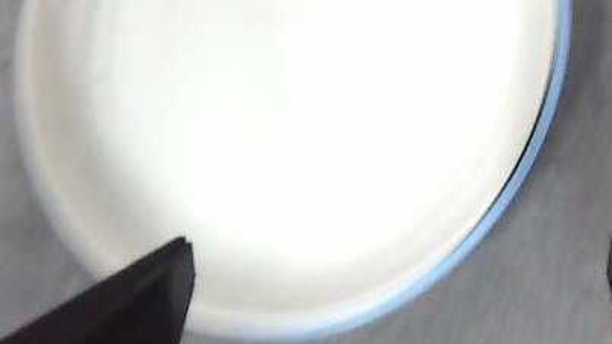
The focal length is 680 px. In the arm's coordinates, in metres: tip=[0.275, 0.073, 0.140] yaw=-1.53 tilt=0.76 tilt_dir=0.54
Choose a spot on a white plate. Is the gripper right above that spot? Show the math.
White plate: at (292, 34)
Going straight down, the gripper lands at: (545, 273)
Gap right in the picture: about -0.092 m
Gap up in the picture: about 0.091 m
Picture right, in the arm's axes = (cos(yaw), sin(yaw)) = (cos(-1.53), sin(-1.53)) = (0.041, -0.999)
Picture up, in the arm's axes = (-sin(yaw), cos(yaw)) = (0.999, 0.041)
Move = gap right * picture right + gap up * picture up = -0.092 * (0.041, -0.999) + 0.091 * (0.999, 0.041) = (0.087, 0.096) m
Target = tip + move = (0.275, 0.073) + (0.087, 0.096) = (0.362, 0.169) m
Length of the move = sqrt(0.087^2 + 0.096^2) = 0.130 m
Lined up (within 0.02 m)? 0.130 >= 0.02, so no
